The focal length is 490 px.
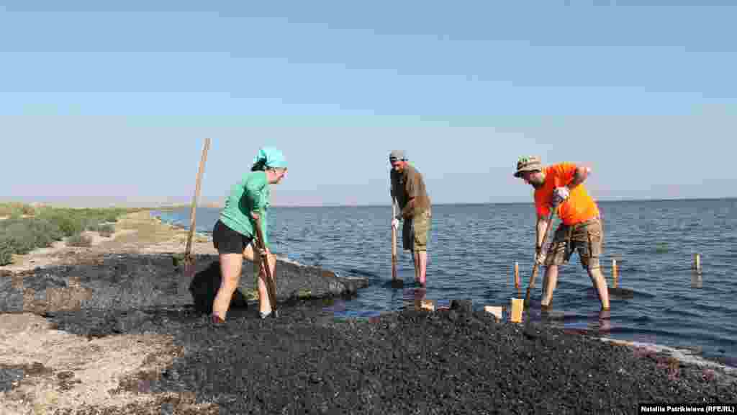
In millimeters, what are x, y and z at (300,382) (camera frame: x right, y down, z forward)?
(-617, 1583, 4438)

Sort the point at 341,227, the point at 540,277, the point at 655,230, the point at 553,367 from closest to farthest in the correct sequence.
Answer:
the point at 553,367 → the point at 540,277 → the point at 655,230 → the point at 341,227

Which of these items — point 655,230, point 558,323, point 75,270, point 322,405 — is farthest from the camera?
point 655,230

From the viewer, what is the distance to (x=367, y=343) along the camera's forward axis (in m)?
5.36

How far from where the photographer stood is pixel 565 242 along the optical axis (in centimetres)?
816

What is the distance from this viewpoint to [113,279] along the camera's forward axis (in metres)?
9.46

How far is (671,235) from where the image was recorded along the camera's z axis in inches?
1148

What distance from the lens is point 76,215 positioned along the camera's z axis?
4172cm

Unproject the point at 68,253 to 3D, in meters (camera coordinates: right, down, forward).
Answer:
(-8.04, 1.22, 13.09)

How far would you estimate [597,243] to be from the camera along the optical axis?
7.89m

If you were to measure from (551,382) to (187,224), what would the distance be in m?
43.7

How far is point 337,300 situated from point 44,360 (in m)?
5.60

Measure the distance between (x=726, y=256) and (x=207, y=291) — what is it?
18.2m

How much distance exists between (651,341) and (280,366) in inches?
210

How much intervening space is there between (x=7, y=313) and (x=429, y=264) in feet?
38.4

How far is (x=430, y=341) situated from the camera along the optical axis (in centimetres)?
538

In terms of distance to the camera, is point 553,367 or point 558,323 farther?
point 558,323

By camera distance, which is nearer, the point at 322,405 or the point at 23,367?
the point at 322,405

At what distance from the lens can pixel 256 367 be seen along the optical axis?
4.71 meters

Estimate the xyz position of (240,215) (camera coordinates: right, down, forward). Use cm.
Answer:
(-170, 11, 652)

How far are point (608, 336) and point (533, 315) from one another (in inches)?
56.0

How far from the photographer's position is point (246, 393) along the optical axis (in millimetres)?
4293

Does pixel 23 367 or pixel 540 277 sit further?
pixel 540 277
